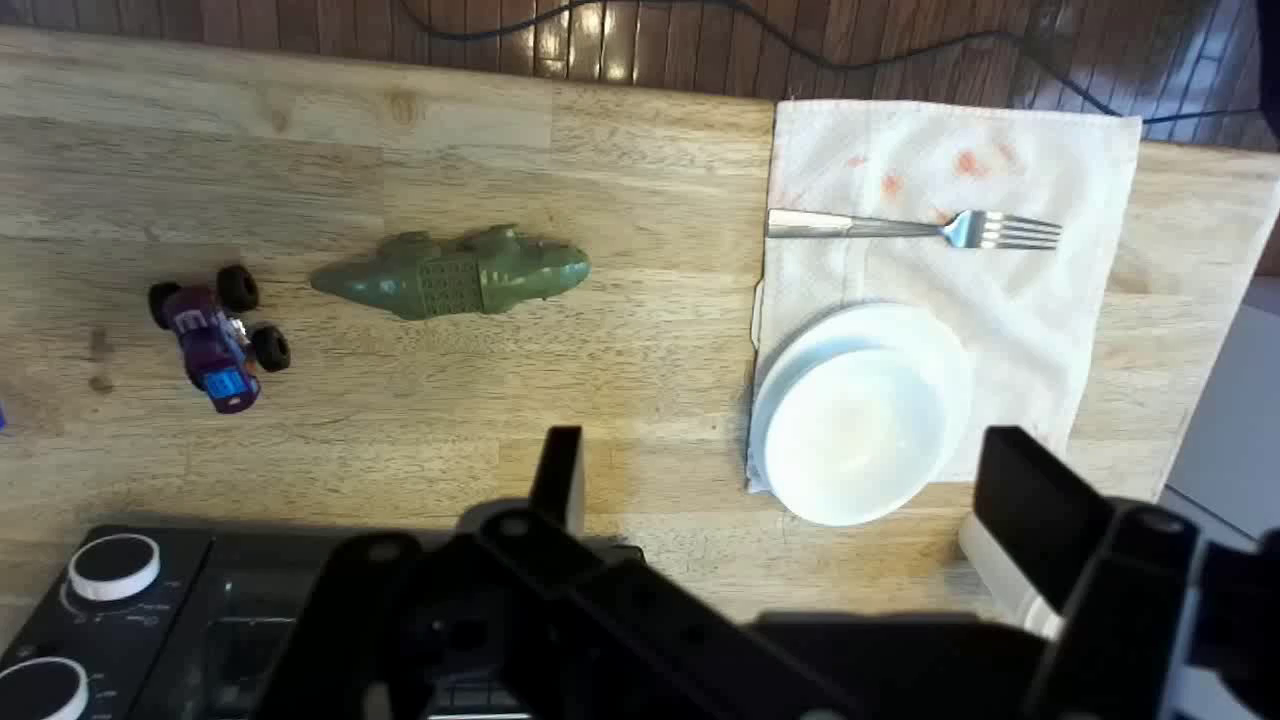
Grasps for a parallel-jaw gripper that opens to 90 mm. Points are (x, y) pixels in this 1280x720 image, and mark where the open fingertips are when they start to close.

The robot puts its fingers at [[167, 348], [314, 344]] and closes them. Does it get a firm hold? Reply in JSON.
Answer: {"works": true}

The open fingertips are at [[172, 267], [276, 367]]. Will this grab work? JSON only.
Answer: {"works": false, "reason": "slips"}

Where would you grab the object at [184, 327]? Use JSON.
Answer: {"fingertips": [[171, 354], [293, 309]]}

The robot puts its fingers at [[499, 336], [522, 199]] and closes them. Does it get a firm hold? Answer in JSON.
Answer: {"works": true}

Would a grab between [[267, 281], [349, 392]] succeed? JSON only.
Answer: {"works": false, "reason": "misses"}

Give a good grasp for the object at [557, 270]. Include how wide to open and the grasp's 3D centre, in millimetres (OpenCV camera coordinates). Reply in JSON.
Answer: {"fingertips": [[439, 226], [459, 316]], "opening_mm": 56, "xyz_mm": [-118, -56, 441]}

